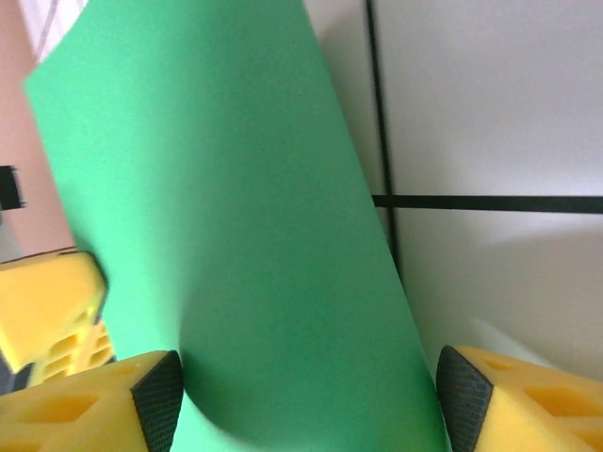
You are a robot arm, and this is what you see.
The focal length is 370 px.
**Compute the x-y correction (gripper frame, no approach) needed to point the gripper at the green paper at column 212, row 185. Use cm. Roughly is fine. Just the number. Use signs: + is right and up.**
[-2, 4]

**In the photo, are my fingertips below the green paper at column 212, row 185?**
yes

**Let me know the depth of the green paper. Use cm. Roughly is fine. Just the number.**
9

